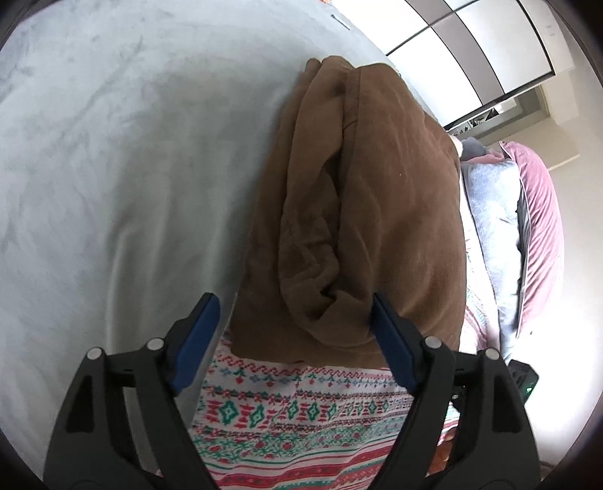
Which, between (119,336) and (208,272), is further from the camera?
(208,272)

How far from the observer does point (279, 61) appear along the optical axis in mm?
224

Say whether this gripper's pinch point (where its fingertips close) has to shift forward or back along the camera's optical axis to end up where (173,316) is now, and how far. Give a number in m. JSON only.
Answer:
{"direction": "back", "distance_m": 0.026}

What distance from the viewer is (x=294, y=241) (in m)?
0.118

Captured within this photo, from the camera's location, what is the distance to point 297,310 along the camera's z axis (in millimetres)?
108

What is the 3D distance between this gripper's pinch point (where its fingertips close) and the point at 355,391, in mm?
104

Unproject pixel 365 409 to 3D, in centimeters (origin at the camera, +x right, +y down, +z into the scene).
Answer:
(6.3, 14.6, 16.0)

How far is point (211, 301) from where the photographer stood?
0.097m

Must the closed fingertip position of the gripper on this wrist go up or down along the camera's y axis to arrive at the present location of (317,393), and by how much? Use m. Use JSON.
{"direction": "down", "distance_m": 0.070}

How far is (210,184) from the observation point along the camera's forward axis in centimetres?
13.8

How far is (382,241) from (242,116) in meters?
0.147

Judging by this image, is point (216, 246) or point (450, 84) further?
point (450, 84)

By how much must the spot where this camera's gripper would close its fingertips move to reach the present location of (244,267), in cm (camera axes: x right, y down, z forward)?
(-2.9, -2.1, 0.3)

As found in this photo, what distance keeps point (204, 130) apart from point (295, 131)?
6.6cm

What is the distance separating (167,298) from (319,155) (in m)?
0.114

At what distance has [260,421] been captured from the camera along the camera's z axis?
0.350 ft

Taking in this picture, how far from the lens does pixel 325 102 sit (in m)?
0.147

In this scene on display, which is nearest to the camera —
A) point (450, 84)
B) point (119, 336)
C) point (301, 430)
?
point (119, 336)

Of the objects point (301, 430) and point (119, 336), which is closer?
point (119, 336)

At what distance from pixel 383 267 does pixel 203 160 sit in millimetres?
130

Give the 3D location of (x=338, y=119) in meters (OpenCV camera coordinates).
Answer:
(0.030, -0.082, 0.136)

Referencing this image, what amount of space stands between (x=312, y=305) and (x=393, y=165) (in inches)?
3.68

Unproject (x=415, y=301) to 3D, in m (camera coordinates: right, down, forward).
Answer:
(0.074, 0.035, 0.124)

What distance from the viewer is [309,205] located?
0.122 metres

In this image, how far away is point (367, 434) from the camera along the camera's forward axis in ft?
0.502

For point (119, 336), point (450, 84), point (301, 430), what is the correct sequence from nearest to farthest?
point (119, 336)
point (301, 430)
point (450, 84)

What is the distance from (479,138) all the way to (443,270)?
2.461 meters
